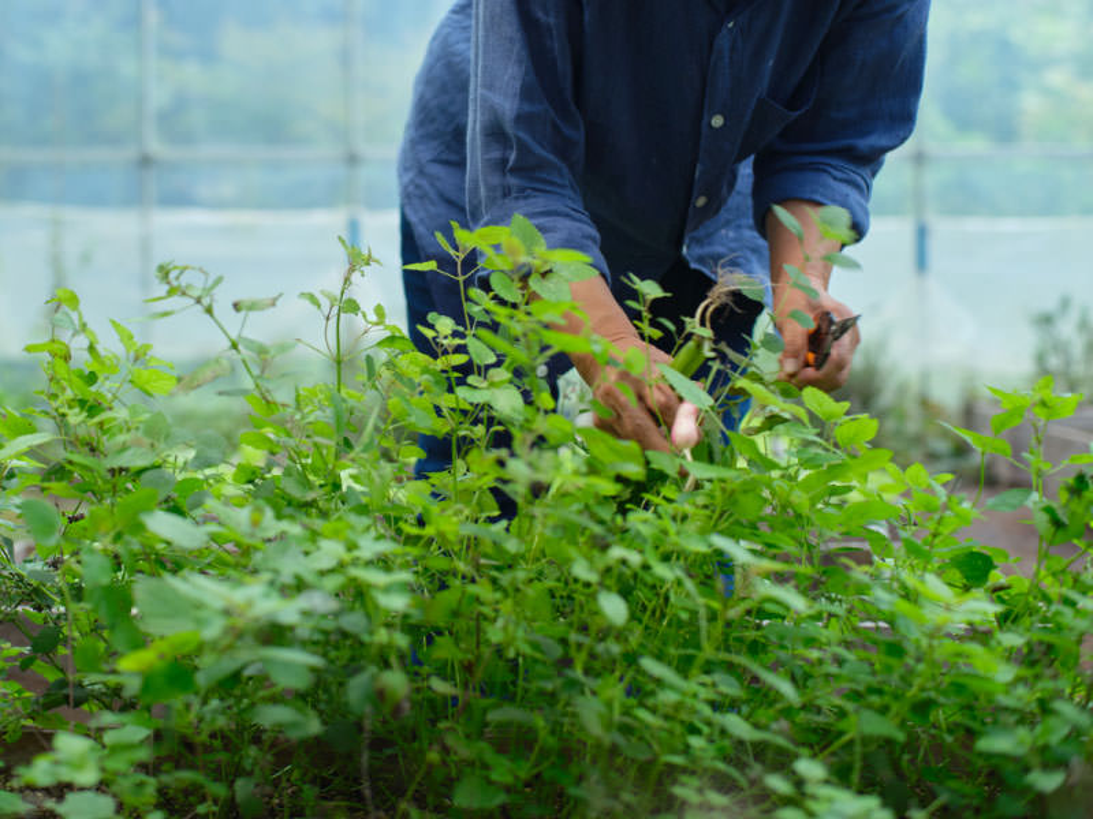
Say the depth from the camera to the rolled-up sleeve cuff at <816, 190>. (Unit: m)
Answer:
I'd estimate 1.778 m.
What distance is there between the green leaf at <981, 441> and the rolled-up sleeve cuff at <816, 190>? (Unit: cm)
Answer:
Approximately 60.0 cm.
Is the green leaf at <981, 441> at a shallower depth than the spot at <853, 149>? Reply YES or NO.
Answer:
YES
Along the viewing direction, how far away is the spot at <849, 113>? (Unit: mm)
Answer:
It's 1834 mm away.
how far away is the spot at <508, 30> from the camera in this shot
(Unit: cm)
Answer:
Maybe 155.7 cm.
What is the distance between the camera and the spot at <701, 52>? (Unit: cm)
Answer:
Depth: 171.0 cm.
